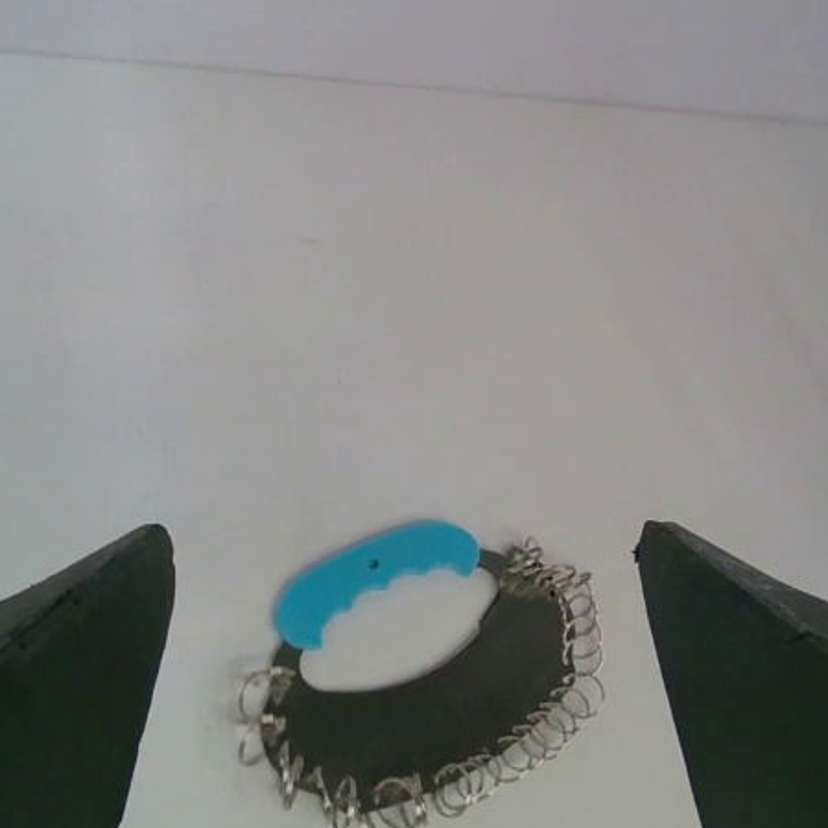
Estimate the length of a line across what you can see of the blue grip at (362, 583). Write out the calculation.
Real span ≈ 11.5 cm
Endpoints: (277, 625), (468, 532)
Span in the image = √((468 - 277)² + (625 - 532)²) = 212 px
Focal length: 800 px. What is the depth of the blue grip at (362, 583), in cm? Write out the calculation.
Distance from the camera = focal length × real span / span in the image = 800 × 11.5 / 212 = 43.4 cm
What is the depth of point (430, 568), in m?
0.420
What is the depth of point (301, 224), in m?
0.530
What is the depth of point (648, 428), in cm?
51.9
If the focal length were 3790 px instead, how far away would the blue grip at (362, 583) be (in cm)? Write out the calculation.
Distance from the camera = focal length × real span / span in the image = 3790 × 11.5 / 212 = 205.6 cm
